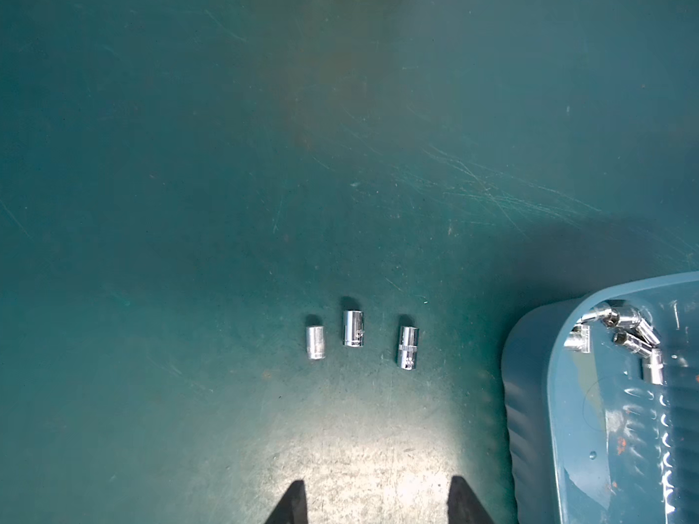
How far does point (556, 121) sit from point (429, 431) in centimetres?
22.6

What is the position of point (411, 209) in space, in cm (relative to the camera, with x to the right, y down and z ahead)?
(4.2, -3.2, 21.9)

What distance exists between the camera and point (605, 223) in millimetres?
236

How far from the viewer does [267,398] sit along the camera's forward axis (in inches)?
7.93

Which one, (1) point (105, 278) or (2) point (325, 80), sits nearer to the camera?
(1) point (105, 278)

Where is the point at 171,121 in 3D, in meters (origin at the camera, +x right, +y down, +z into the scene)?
(-0.101, -0.074, 0.206)

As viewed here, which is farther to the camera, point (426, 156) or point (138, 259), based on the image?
point (426, 156)

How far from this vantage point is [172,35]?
0.209 m

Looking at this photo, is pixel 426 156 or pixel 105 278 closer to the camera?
pixel 105 278

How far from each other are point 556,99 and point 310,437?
0.279 meters

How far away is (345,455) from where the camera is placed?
0.204m

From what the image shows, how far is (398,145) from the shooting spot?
221 millimetres

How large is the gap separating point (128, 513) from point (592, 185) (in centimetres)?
36.1

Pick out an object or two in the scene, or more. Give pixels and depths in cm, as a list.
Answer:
- storage box (525, 409): 18.1 cm

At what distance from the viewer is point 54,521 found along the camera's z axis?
0.186m

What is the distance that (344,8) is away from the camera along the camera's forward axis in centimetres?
22.2

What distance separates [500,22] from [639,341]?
0.239 meters

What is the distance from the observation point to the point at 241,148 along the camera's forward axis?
8.24 inches
